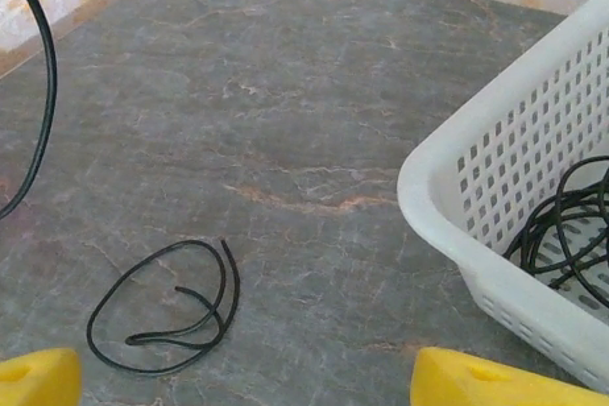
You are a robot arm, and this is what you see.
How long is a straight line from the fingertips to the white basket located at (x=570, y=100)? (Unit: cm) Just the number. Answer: 28.6
